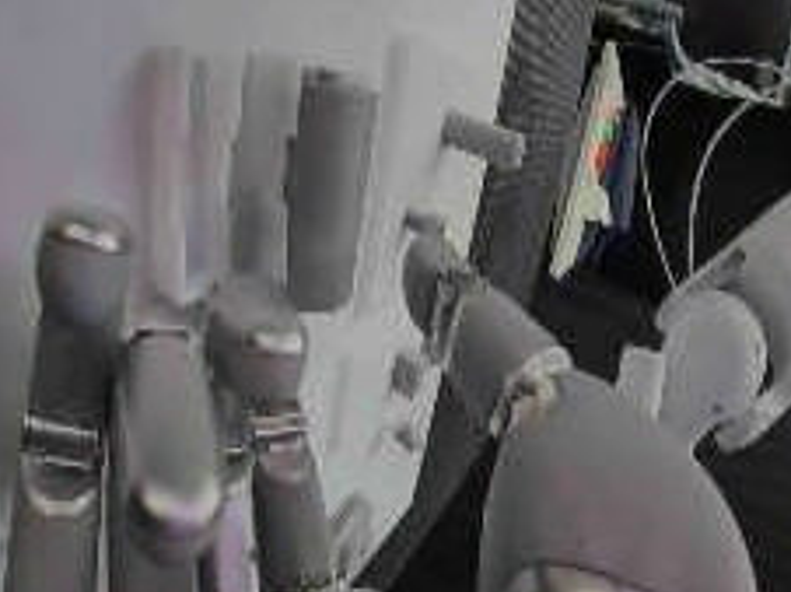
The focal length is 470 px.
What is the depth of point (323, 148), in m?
0.133
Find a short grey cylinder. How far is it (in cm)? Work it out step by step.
Location: (327, 169)
Edge pixels: (285, 186), (361, 195)
Span in pixels = √((361 − 285)² + (195 − 186)²) = 77 px
True span ≈ 2.4 cm
Distance from the camera = focal length × true span / span in pixels = 470 × 2.4 / 77 = 14.6 cm
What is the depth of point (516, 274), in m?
0.541
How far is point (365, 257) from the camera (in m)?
0.220
